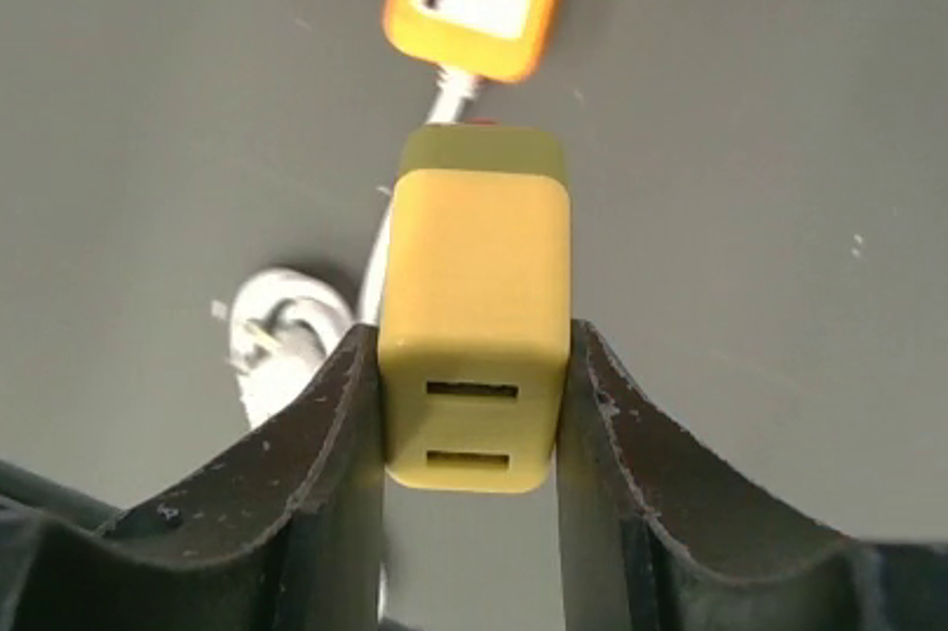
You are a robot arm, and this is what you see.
The distance between the lens and the yellow adapter at (472, 336) is 12 cm.
In real life, the yellow adapter at (472, 336) is about 6 cm long.
